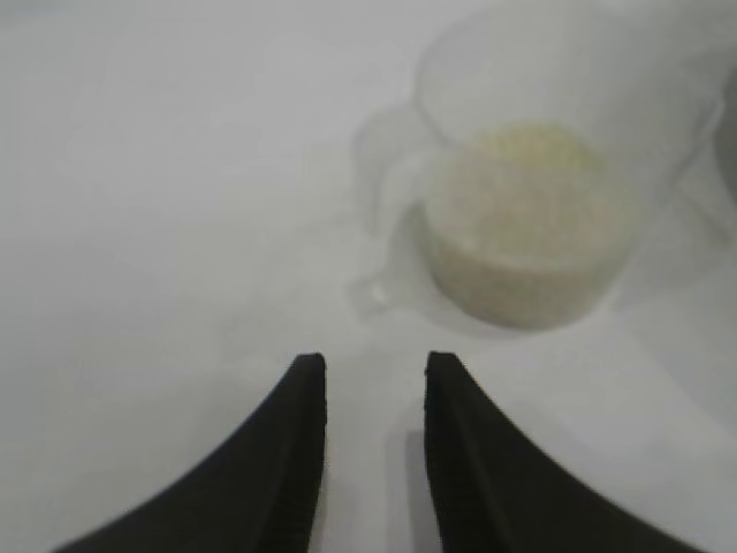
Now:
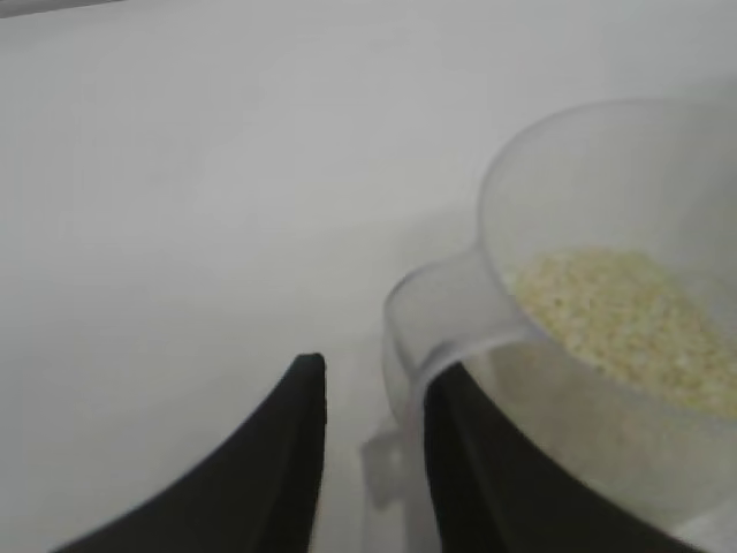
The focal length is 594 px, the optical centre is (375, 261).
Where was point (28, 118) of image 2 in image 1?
[38, 70]
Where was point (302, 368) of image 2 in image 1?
on the gripper
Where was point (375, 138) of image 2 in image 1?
[348, 65]
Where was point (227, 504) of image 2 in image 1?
on the gripper
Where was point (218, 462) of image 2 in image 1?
on the gripper
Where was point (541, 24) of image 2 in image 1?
out of view
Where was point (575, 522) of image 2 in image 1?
on the gripper
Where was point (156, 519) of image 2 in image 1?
on the gripper
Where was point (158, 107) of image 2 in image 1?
[153, 53]
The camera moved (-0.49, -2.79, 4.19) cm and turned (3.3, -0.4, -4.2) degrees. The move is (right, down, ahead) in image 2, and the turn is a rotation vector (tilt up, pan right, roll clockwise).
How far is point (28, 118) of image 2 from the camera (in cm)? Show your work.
Match in image 1: (38, 70)
Lens distortion: small
With the camera's turn undone = (38, 70) rotated by (-3.3, 0.4, 4.2) degrees = (63, 84)
Disparity in x = 63 - 28 = 35 px
Pixels from centre = 63 - 375 = -312 px
Depth = (focal length * move right - pixels from centre * move ahead) / disparity = (594 * (-0.49) - (-312) * 4.19) / 35 = (-291.06 - (-1307.28)) / 35 = 1016.22 / 35 = 29.0 cm
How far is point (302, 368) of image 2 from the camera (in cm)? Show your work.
Match in image 1: it moves with the camera, so can't triangulate
Depth: about 11.1 cm
